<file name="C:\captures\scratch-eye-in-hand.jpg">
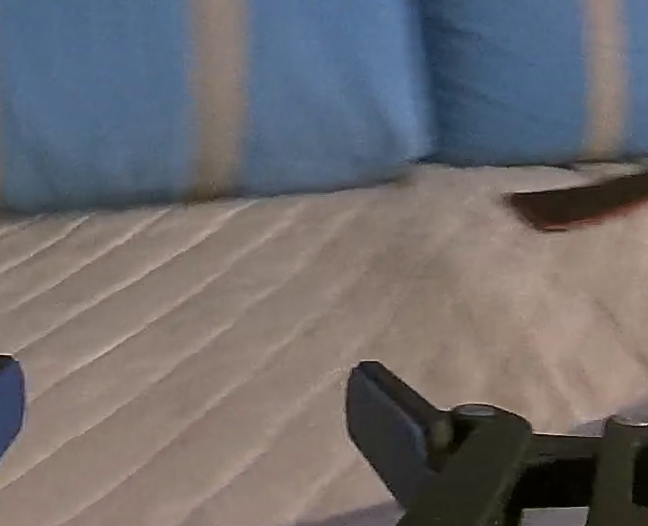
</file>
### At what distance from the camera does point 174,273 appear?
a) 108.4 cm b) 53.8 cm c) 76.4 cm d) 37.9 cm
b

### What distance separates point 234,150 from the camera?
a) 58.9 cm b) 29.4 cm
a

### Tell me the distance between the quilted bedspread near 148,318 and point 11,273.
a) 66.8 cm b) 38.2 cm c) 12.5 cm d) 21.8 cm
c

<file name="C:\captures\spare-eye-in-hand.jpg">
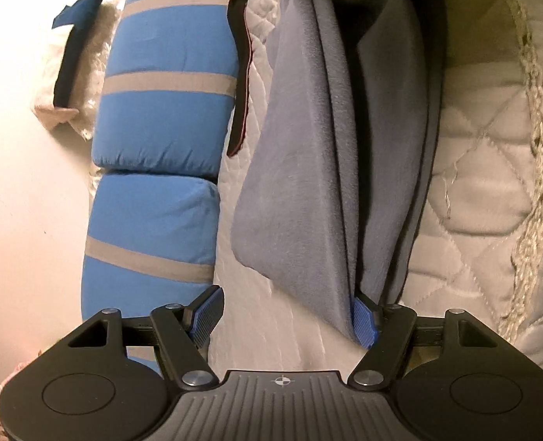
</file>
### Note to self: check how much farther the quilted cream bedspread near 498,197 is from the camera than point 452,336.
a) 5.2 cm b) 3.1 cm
b

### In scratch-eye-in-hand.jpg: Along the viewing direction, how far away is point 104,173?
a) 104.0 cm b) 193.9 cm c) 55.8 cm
c

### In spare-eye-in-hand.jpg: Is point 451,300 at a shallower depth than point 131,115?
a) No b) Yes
b

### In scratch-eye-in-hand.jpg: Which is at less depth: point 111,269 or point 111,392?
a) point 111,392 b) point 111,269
a

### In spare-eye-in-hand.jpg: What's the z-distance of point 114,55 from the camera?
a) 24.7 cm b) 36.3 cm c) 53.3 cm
c

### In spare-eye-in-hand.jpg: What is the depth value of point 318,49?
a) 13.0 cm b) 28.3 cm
a

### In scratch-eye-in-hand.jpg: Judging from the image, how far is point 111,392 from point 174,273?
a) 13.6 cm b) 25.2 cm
a

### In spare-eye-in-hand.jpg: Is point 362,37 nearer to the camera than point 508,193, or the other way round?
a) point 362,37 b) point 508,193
b

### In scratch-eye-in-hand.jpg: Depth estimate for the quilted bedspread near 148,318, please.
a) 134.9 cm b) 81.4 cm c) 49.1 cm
c

